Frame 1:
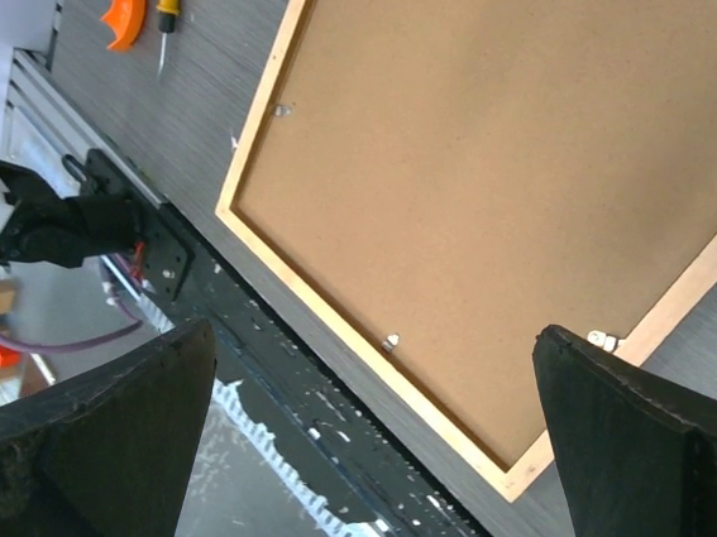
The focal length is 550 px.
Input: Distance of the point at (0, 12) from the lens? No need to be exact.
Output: In camera coordinates, the point at (0, 12) has a depth of 67 cm.
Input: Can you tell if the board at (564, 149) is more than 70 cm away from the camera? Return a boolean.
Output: false
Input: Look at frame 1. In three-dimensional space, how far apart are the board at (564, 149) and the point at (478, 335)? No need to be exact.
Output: The 3D distance between the board at (564, 149) and the point at (478, 335) comes to 13 cm.
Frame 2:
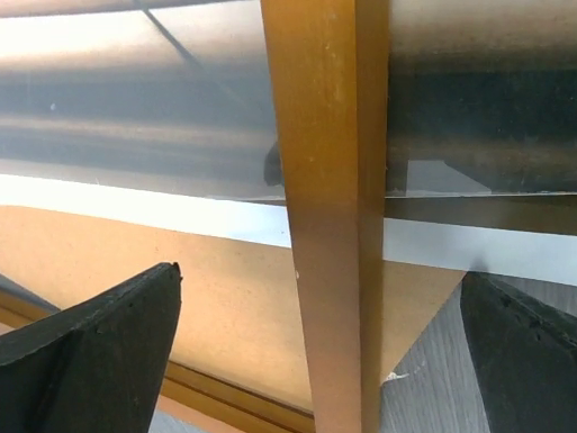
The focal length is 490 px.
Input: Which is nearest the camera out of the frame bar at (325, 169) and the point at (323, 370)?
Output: Out of the frame bar at (325, 169) and the point at (323, 370), closest to the camera is the frame bar at (325, 169).
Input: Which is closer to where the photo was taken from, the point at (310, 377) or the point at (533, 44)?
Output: Comparing how far the point at (310, 377) and the point at (533, 44) are from the camera, the nearer is the point at (533, 44).
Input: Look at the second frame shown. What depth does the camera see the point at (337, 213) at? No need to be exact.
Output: The camera depth at the point at (337, 213) is 13 cm.
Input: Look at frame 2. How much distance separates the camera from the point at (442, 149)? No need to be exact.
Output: The point at (442, 149) appears at a camera distance of 12 cm.
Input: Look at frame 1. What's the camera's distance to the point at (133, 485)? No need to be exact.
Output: The depth of the point at (133, 485) is 10 cm.
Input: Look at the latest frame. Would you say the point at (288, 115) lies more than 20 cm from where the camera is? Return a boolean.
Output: false
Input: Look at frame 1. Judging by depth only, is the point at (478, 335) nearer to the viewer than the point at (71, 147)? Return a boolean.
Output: true
